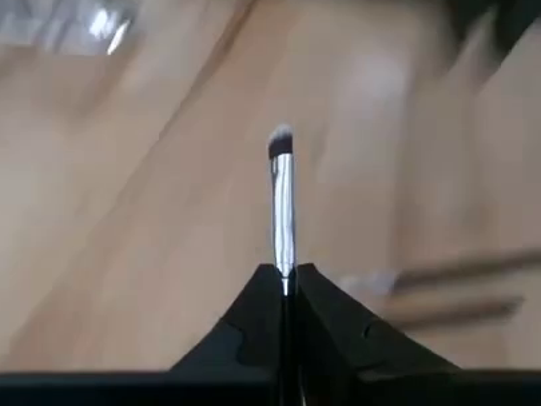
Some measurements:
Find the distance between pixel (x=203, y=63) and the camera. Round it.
I'd estimate 31 centimeters.
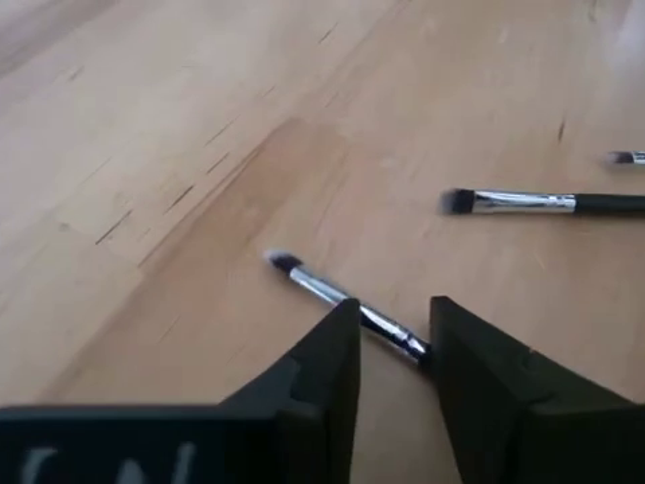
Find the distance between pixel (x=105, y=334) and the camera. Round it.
I'd estimate 10 centimeters.
